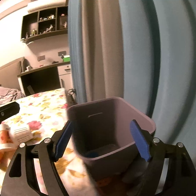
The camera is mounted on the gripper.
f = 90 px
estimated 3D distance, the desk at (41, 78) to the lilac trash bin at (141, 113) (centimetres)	168.5
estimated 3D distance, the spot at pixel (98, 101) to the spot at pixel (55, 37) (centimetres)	188.0
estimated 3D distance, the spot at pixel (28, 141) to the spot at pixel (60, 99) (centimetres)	31.0
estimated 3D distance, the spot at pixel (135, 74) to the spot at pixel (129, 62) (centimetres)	4.8
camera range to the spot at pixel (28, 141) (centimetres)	22.7
